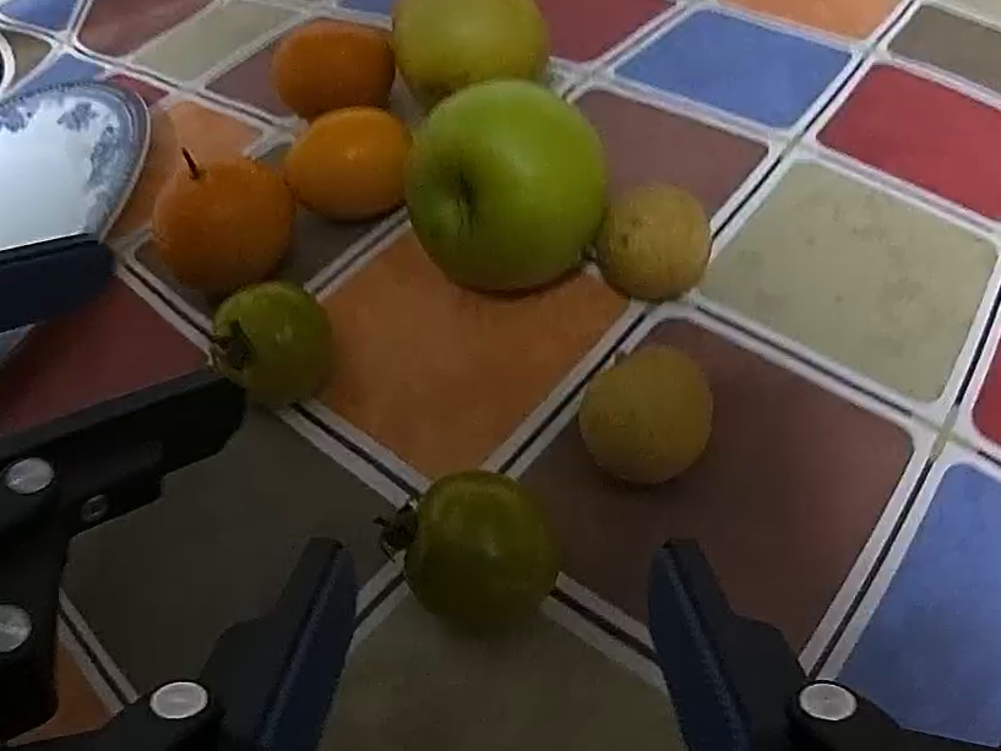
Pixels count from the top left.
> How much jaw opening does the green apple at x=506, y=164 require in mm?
Approx. 46mm
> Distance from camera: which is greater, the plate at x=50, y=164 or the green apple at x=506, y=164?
The plate
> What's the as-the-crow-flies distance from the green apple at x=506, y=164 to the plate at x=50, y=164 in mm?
Approx. 219mm
